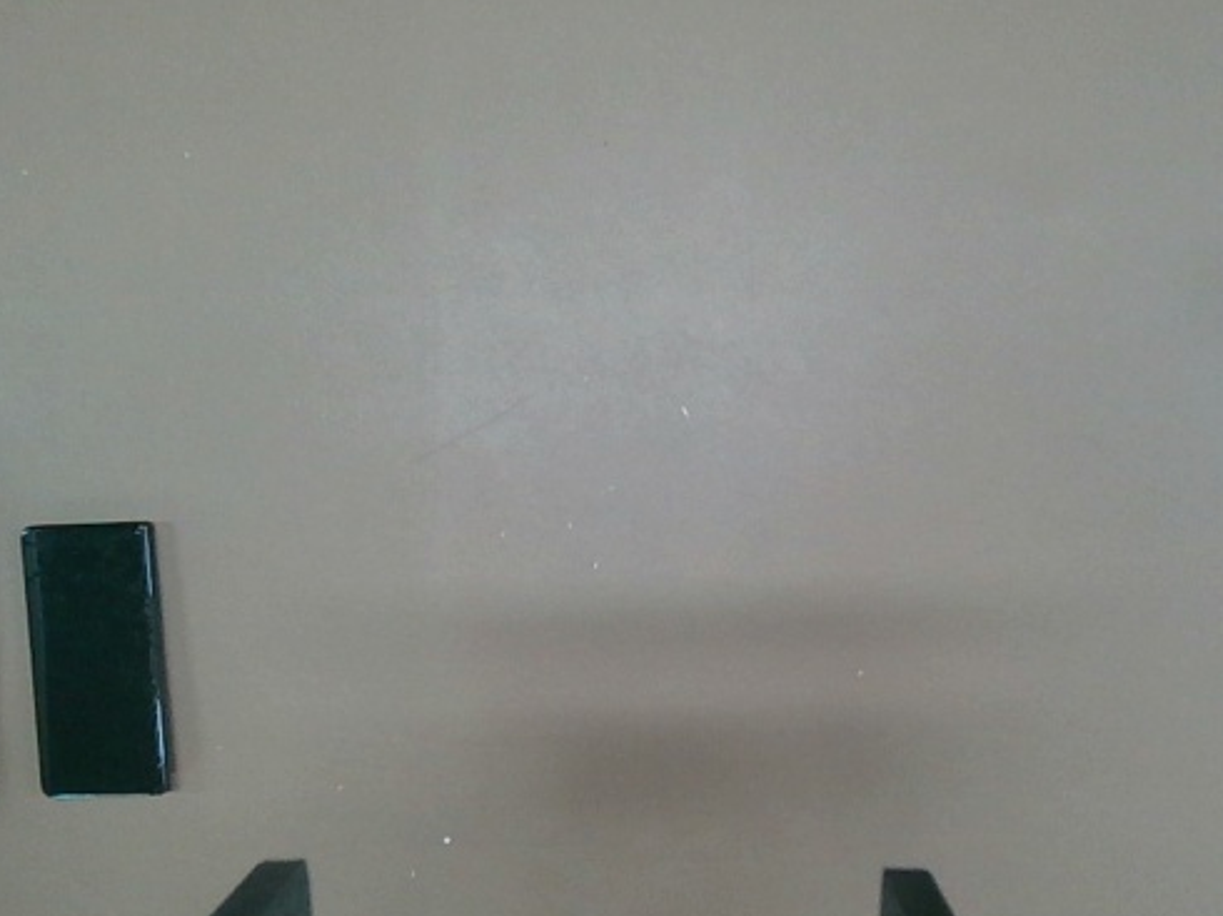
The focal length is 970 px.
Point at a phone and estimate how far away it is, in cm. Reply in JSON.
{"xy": [96, 622], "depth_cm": 54.9}
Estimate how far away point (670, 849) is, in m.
0.563
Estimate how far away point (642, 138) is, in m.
0.529
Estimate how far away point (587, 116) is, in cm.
52.8
